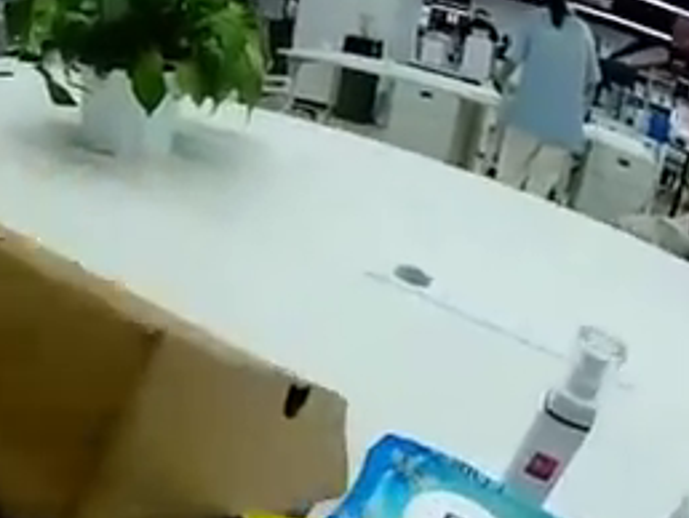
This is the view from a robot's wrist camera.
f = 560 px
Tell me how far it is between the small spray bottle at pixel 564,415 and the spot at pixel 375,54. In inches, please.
Best guess: 212.5in.
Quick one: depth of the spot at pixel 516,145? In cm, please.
About 275.9cm.
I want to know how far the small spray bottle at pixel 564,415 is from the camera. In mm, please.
The small spray bottle at pixel 564,415 sits about 258mm away.
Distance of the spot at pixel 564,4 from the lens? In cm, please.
242.9cm.
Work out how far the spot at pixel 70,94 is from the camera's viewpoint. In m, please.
Roughly 0.763m from the viewpoint.
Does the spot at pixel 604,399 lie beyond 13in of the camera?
yes
